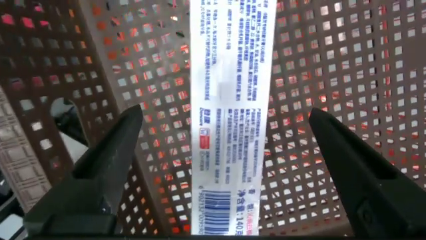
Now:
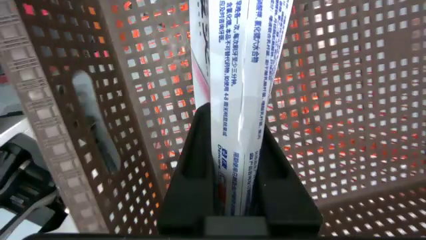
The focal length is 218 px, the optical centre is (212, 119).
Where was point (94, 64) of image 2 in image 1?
[78, 88]
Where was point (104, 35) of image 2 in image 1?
[91, 54]
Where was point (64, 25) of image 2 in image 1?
[41, 51]
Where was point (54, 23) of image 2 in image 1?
[28, 49]
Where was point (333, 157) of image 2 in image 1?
hidden
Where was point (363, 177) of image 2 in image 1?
hidden
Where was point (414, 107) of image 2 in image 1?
out of view
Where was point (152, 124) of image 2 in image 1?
[147, 145]
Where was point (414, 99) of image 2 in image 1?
out of view
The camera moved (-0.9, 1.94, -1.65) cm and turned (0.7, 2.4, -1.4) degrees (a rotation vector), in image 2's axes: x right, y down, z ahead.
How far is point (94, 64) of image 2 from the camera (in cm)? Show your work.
Match in image 1: (78, 88)
Lens distortion: small
Without the rotation = (78, 88) rotated by (-0.7, -2.4, 1.4) degrees = (66, 86)
Shift in x = 66 - 94 = -28 px
Pixels from centre = 66 - 212 = -146 px
Depth = (focal length * move right - pixels from centre * move ahead) / shift = (218 * (-0.9) - (-146) * (-1.65)) / (-28) = (-196.2 - 240.9) / (-28) = -437.1 / (-28) = 15.6 cm
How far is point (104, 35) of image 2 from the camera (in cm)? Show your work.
Match in image 1: (91, 54)
Lens distortion: small
Without the rotation = (91, 54) rotated by (-0.7, -2.4, 1.4) degrees = (81, 52)
Shift in x = 81 - 104 = -23 px
Pixels from centre = 81 - 212 = -131 px
Depth = (focal length * move right - pixels from centre * move ahead) / shift = (218 * (-0.9) - (-131) * (-1.65)) / (-23) = (-196.2 - 216.15) / (-23) = -412.35 / (-23) = 17.9 cm
